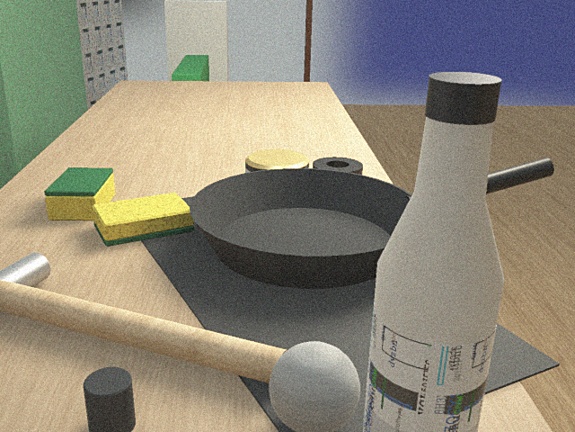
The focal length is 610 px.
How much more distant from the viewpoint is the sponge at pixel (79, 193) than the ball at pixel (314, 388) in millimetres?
Approximately 324 mm.
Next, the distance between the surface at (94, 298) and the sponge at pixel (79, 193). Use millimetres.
~185 mm
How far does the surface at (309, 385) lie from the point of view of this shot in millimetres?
I'd say 355 mm.
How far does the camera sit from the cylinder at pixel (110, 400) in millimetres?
Somewhere near 363 mm.
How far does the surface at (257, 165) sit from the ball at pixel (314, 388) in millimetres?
Approximately 462 mm.
